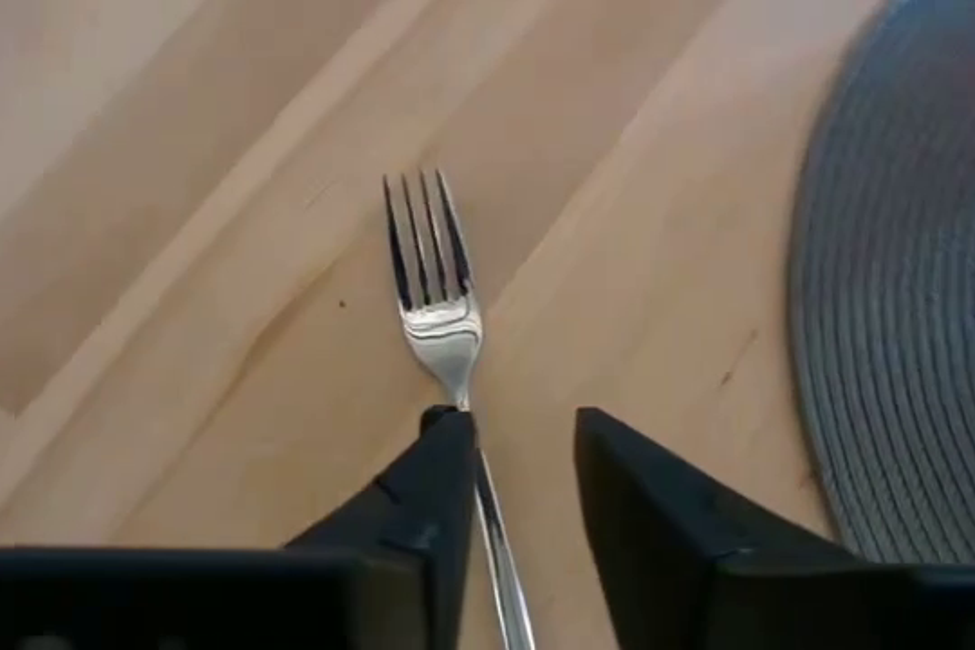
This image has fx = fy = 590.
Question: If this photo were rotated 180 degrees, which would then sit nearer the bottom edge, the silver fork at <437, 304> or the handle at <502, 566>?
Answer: the silver fork

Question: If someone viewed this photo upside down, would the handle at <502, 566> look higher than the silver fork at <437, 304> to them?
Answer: yes

